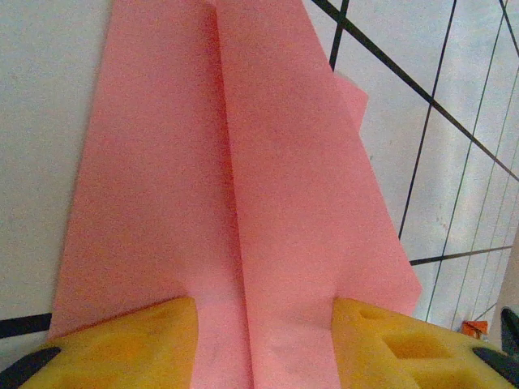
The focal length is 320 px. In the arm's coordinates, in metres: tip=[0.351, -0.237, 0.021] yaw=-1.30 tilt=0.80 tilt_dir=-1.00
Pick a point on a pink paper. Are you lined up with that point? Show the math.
Pink paper: pixel (318, 237)
Where the gripper would land if it went straight down: (231, 294)
Error right in the picture ~ 0.027 m
Error up in the picture ~ 0.016 m
Picture right, in the arm's axes = (cos(yaw), sin(yaw)) = (cos(-1.30), sin(-1.30)) = (0.267, -0.964)
Picture up, in the arm's axes = (-sin(yaw), cos(yaw)) = (0.964, 0.267)
Move = error right * picture right + error up * picture up = 0.027 * (0.267, -0.964) + 0.016 * (0.964, 0.267) = (0.023, -0.022) m
Target = tip + move = (0.351, -0.237) + (0.023, -0.022) = (0.374, -0.259) m
Length of the move = sqrt(0.023**2 + (-0.022)**2) = 0.032 m
Lined up (within 0.02 m)? 0.032 >= 0.02, so no
